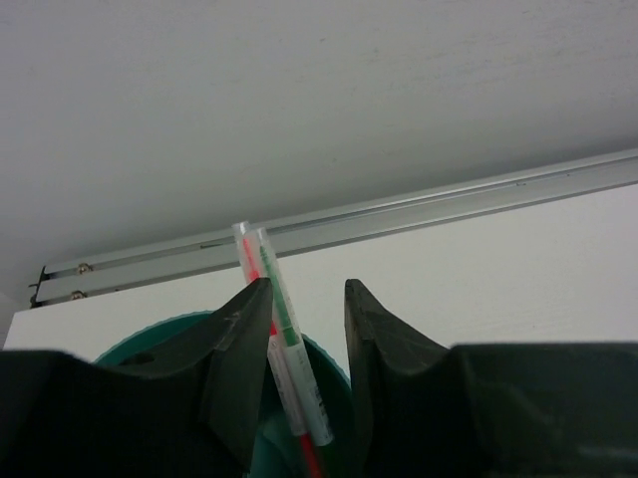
To guide a person at the camera from the metal rail at pixel x=400, y=214 to the red pen at pixel x=249, y=263, do I say go right or left?
A. right B. left
=> B. left
Relative to the metal rail at pixel x=400, y=214, does the red pen at pixel x=249, y=263 belong to the background or the foreground of the shot?
A. the foreground B. the background
=> A. the foreground
Would it be false to say the red pen at pixel x=249, y=263 is to the left of the metal rail at pixel x=400, y=214 from the camera's view?
A. no B. yes
=> A. no
